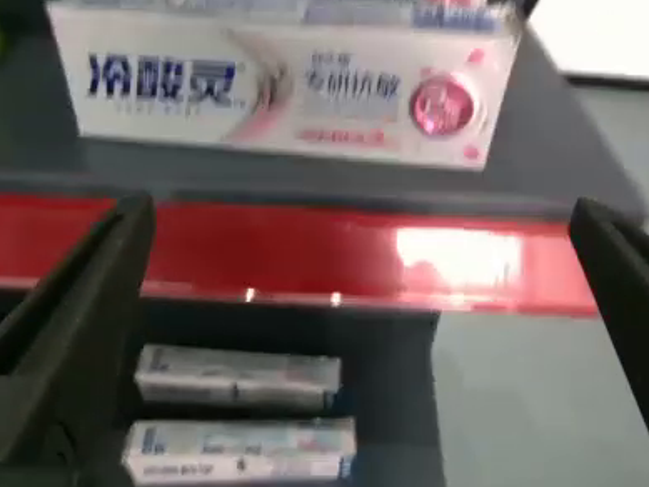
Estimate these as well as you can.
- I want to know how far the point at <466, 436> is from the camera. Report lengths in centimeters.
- It's roughly 149 cm from the lens.
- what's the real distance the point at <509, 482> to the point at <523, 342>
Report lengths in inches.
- About 16 in apart.
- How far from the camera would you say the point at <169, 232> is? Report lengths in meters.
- Maybe 0.24 m.
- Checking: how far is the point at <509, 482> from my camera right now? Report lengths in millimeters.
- Roughly 1503 mm.
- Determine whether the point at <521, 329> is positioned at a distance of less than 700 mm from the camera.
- nope
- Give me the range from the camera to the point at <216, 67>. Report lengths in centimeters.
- The camera is 22 cm from the point at <216, 67>.
